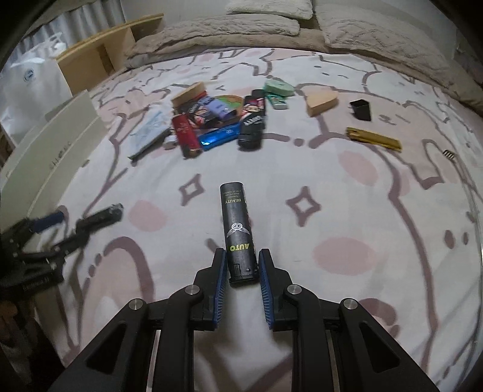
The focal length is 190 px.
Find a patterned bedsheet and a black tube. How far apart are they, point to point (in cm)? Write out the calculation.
Patterned bedsheet: at (378, 226), depth ≈ 12.0 cm
Black tube: at (238, 240), depth ≈ 12.2 cm
Offset in the image plane ≈ 11.1 cm
Depth offset = 12.2 - 12.0 = 0.2 cm
Straight-line distance = √(offset in the image plane² + depth offset²) = √(11.1² + 0.2²) = 11.1 cm
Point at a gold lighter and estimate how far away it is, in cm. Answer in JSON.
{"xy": [354, 134], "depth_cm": 17.7}
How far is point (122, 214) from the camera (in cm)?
16.1
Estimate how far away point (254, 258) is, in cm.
11.7
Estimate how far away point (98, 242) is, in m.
0.15
